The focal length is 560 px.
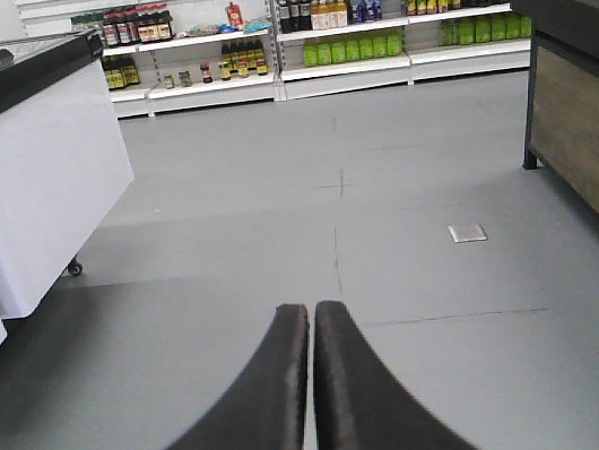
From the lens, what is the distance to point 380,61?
12.605 ft

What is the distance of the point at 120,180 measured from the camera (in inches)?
73.42

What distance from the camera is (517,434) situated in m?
1.219

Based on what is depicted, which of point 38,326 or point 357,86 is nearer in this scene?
point 38,326

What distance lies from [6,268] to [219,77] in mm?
2985

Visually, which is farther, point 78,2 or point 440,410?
point 78,2

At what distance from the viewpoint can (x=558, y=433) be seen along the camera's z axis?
120.7cm

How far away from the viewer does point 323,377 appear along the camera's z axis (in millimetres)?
100

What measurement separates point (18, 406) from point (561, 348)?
1408mm

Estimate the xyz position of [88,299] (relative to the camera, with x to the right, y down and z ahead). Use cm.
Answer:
(-71.6, 25.1, 192.4)

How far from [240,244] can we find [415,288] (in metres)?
0.713

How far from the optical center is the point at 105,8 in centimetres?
398.9

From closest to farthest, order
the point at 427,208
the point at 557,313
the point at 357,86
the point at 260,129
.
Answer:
the point at 557,313 < the point at 427,208 < the point at 260,129 < the point at 357,86

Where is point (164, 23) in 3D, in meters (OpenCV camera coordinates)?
(-0.917, -1.372, 3.767)

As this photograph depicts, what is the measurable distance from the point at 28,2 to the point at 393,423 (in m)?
4.677

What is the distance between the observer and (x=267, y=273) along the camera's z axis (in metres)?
1.921

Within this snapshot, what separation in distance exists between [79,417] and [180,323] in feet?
1.287

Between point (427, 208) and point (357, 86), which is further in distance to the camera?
point (357, 86)

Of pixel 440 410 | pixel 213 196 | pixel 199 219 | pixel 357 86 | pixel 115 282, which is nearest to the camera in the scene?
pixel 440 410

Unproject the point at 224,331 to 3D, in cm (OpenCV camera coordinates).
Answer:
(-22.2, 31.5, 166.5)

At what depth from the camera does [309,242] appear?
207.0 centimetres

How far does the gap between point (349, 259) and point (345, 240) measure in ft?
0.445

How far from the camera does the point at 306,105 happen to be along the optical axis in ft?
12.128
